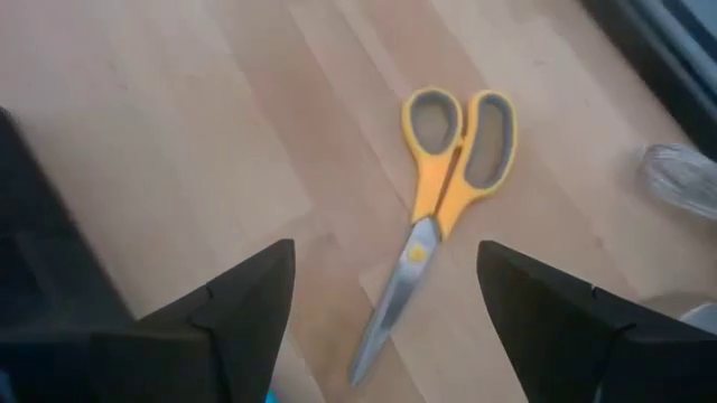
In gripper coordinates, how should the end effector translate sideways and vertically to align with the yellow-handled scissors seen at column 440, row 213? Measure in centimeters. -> right 3.9 and down 2.7
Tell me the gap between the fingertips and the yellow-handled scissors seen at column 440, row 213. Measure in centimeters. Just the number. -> 11.7
